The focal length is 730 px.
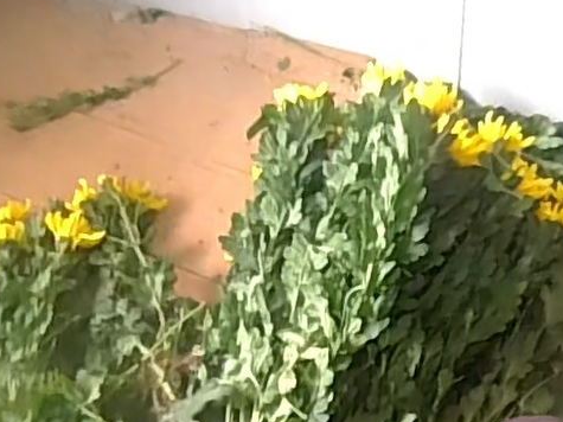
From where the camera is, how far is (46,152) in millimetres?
1263

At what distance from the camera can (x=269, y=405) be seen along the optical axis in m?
0.769

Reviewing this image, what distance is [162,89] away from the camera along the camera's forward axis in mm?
1340

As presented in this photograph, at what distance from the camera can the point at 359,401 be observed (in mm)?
769

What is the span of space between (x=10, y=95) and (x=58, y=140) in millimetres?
141

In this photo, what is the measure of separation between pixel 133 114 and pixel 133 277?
16.04 inches

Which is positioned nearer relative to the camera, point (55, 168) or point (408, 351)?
point (408, 351)

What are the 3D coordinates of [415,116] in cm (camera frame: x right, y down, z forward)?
(15.6, -10.6, 83.5)

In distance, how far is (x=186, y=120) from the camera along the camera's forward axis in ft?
4.196

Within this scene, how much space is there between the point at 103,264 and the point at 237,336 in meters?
0.270

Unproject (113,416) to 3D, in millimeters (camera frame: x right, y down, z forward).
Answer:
(-199, 250, 890)

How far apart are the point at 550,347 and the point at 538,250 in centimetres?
12.6

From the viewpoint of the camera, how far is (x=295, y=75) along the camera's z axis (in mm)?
1300

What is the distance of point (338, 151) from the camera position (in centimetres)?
97.8

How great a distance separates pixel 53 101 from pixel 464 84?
690 mm

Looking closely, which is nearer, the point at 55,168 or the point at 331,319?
the point at 331,319

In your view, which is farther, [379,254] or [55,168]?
[55,168]

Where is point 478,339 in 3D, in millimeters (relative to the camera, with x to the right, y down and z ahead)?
(239, 156, 844)

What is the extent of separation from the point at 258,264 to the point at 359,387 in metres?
0.214

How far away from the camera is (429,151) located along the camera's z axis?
0.825m

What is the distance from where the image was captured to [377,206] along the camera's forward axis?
2.677ft
